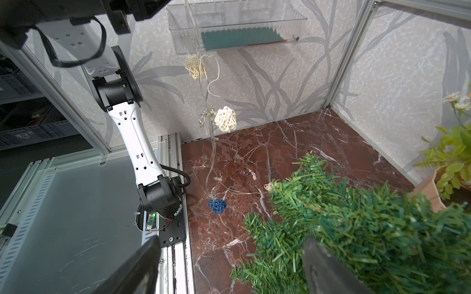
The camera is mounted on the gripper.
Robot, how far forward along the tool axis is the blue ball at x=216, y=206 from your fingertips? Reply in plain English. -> 31.7 centimetres or so.
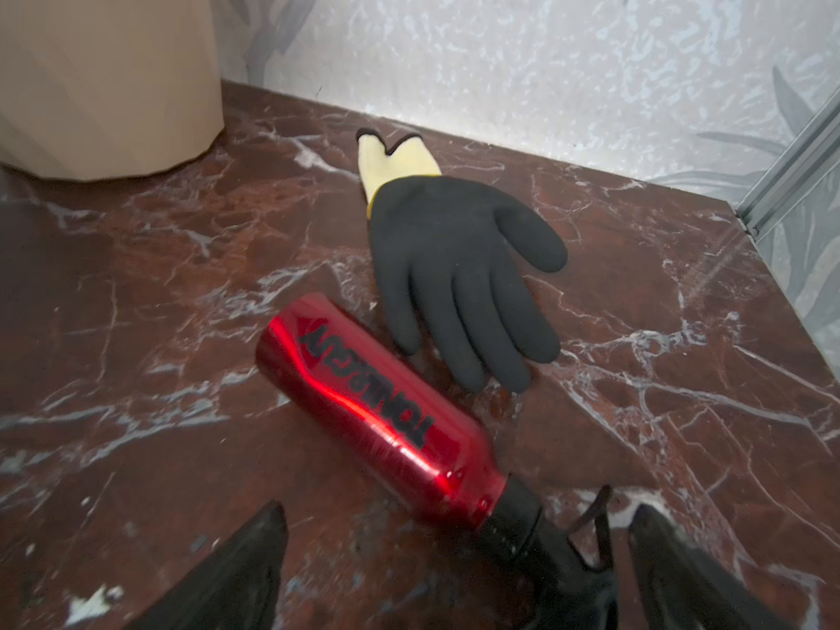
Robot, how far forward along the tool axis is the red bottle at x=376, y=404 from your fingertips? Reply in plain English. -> 5.2 centimetres or so.
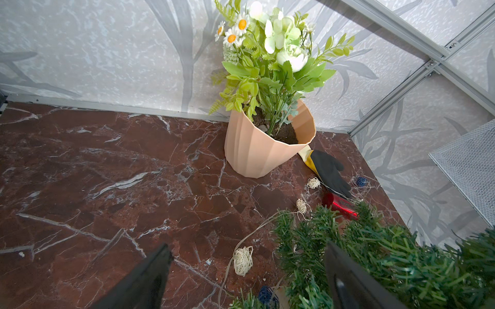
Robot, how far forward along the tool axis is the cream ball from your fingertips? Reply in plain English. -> 15.8 centimetres or so.
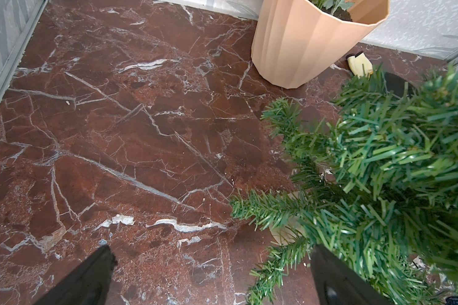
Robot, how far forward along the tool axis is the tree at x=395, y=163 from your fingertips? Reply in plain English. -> 4.9 centimetres or so.
